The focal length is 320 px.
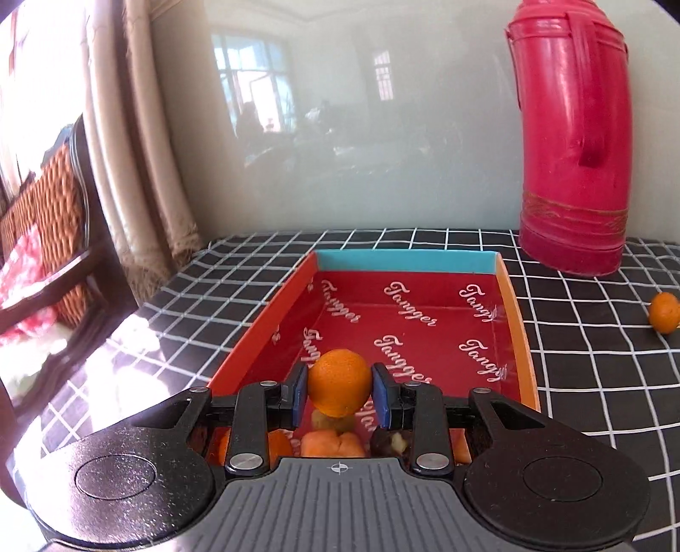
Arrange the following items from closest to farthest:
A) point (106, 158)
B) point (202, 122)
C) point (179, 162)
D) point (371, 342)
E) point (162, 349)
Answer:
1. point (371, 342)
2. point (162, 349)
3. point (106, 158)
4. point (202, 122)
5. point (179, 162)

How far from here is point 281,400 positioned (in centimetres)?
10.1

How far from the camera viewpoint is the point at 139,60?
36.1 cm

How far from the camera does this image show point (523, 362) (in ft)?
0.482

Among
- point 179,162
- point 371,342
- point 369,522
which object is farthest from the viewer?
point 179,162

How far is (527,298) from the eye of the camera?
27.0 centimetres

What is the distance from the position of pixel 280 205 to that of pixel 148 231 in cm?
25.2

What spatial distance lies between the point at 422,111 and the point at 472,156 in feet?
0.310

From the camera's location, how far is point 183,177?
571 mm

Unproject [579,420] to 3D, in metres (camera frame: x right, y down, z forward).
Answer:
(0.157, 0.084, 0.152)

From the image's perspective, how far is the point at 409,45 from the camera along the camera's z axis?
13.12 inches

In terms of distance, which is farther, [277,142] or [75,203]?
[75,203]

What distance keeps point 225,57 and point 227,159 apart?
0.197 meters

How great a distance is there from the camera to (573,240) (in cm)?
27.4

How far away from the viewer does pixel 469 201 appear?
16.79 inches

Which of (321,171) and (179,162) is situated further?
(179,162)

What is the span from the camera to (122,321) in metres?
0.607

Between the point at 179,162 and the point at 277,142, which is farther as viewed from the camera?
the point at 179,162

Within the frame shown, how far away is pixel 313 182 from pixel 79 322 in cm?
60.9

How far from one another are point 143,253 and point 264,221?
23.7 cm

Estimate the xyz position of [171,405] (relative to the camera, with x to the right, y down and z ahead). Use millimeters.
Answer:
(-50, 34, 81)

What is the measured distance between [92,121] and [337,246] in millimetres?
513

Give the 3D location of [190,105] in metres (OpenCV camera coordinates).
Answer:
(-0.286, -0.361, 0.481)
